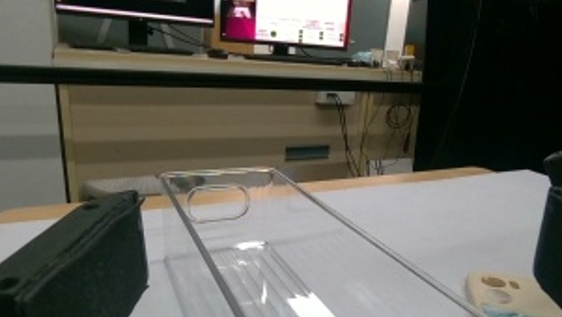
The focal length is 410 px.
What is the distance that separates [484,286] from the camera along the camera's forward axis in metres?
0.313

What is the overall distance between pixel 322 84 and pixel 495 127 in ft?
2.234

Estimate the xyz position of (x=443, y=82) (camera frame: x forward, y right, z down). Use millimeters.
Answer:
(1520, 616, -286)

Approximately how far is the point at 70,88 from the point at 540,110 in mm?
1499

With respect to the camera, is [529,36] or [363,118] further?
[363,118]

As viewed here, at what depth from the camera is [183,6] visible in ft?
5.689

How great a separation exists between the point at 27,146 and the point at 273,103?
843mm

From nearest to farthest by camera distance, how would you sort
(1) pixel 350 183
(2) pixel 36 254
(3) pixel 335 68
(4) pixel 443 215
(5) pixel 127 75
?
(2) pixel 36 254, (4) pixel 443 215, (1) pixel 350 183, (5) pixel 127 75, (3) pixel 335 68

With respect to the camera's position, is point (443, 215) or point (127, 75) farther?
point (127, 75)

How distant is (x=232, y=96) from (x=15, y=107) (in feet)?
2.234

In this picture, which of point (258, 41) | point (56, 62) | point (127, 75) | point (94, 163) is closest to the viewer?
point (127, 75)

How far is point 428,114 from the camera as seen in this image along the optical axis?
5.281 ft

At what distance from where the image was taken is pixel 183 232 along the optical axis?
0.244 metres

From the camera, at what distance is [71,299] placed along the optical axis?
0.212ft

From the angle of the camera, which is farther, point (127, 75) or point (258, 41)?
point (258, 41)

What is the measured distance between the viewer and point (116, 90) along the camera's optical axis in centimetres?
136.7

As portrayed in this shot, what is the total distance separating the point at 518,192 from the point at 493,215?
114 millimetres

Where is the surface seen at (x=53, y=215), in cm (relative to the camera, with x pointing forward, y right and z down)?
(45.4, -25.2, 6.3)

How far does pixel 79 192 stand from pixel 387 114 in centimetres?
131.0

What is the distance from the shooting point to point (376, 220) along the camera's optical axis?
0.452m

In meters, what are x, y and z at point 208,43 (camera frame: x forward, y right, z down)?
(2.052, -0.358, -0.567)

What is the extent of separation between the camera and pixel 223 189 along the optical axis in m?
0.343

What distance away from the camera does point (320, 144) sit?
5.775ft
